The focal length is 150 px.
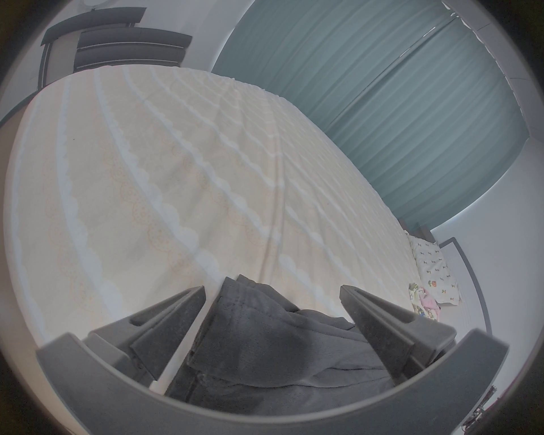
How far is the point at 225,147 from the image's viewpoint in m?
0.22

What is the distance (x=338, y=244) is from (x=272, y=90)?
1.71m

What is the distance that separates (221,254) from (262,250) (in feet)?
0.15

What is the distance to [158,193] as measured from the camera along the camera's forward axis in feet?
0.40

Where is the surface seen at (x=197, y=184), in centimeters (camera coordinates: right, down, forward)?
(-8.4, -3.8, 15.4)

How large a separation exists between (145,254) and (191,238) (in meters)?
0.04

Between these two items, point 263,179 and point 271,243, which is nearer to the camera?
point 271,243

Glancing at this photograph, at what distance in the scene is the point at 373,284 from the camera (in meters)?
0.27

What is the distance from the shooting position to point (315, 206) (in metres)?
0.28

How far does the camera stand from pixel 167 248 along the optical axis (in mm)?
104

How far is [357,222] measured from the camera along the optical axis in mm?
379

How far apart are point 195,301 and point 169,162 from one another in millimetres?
154

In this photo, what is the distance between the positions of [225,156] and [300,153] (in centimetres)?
25.4

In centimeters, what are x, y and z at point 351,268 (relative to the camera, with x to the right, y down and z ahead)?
(14.7, 9.3, 24.4)

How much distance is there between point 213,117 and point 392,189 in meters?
1.70

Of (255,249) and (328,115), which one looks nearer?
(255,249)

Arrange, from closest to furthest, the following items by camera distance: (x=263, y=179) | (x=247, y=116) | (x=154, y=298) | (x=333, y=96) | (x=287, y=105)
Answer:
(x=154, y=298) → (x=263, y=179) → (x=247, y=116) → (x=287, y=105) → (x=333, y=96)

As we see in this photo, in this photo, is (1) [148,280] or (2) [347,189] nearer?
(1) [148,280]

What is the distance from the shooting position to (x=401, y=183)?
1171mm

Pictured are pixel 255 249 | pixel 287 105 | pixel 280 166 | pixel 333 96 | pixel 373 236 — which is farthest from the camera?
pixel 333 96

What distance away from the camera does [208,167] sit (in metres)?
0.18

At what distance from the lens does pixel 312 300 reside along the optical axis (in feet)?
0.52

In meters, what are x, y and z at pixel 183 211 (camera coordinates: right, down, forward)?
(-0.085, -0.006, 0.129)
